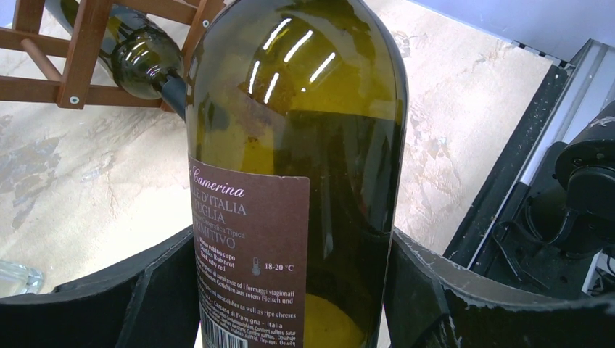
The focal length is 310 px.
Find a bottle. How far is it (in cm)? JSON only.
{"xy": [297, 90], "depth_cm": 7.8}
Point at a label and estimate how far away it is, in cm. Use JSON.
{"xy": [250, 206], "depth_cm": 8.2}
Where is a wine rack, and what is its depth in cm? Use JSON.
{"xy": [67, 90], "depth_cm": 28.7}
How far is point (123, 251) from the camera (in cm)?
31.1
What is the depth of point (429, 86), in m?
0.41
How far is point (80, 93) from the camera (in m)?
0.30
